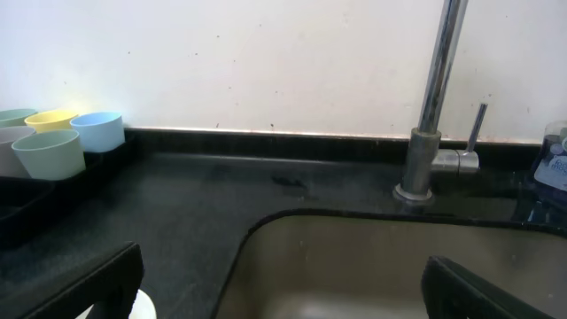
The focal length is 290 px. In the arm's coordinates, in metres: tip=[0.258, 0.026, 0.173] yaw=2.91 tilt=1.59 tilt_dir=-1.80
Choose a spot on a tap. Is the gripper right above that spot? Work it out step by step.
Tap: pixel (428, 159)
Going straight down, the gripper lands: below the picture
Gap right in the picture ≈ 0.180 m
Gap up in the picture ≈ 0.269 m
Picture right, in the arm's axes = (cos(yaw), sin(yaw)) = (cos(2.91), sin(2.91)) = (-0.973, 0.230)
Picture up, in the arm's axes = (-sin(yaw), cos(yaw)) = (-0.230, -0.973)
Move = gap right * picture right + gap up * picture up = 0.180 * (-0.973, 0.230) + 0.269 * (-0.230, -0.973) = (-0.237, -0.220) m
Goal = tip + move = (0.258, 0.026) + (-0.237, -0.220) = (0.021, -0.194) m
Length of the move = sqrt((-0.237)^2 + (-0.220)^2) = 0.323 m
Lined up (within 0.02 m)? 0.323 >= 0.02, so no
